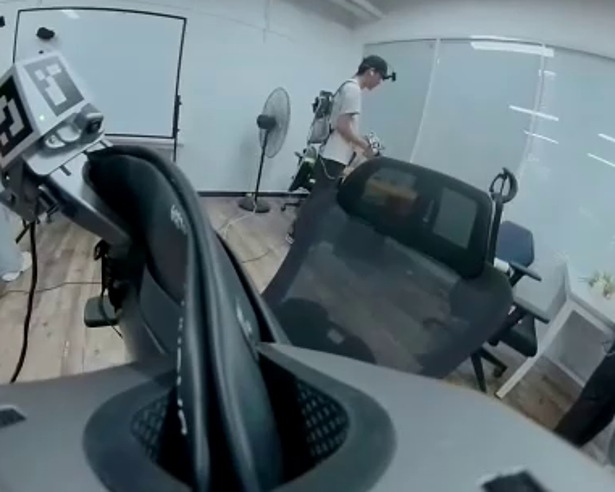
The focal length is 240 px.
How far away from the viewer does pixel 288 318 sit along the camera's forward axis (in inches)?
25.21

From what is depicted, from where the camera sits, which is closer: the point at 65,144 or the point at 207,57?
the point at 65,144

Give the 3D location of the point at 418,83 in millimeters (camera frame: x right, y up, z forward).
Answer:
(1357, 1772, 2414)

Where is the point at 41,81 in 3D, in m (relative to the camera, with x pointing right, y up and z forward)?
(-0.208, 0.133, 0.093)

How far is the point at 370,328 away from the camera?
0.548 metres

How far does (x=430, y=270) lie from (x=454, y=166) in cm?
233.7

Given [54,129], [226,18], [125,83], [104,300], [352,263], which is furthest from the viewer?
[226,18]

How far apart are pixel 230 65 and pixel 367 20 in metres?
2.117

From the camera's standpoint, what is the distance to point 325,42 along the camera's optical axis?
265.3cm

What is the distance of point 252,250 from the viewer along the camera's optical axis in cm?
204.2

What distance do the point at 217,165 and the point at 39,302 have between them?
232.2 cm

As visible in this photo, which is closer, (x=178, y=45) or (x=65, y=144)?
(x=65, y=144)

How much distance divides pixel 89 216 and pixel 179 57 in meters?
1.833

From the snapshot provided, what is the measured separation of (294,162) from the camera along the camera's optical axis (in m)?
3.273

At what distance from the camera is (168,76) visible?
127.5 cm

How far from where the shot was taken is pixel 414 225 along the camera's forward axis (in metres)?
0.555

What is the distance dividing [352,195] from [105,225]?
21.85 inches

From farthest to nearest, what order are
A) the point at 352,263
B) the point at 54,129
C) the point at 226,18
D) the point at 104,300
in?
the point at 226,18 > the point at 352,263 > the point at 104,300 > the point at 54,129

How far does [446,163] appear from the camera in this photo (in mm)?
2390

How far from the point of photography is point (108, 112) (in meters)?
1.148

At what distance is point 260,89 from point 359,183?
8.664 ft

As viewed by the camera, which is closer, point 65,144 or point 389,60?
point 65,144

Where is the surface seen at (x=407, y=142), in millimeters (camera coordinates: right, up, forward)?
(1192, 1145, 2677)
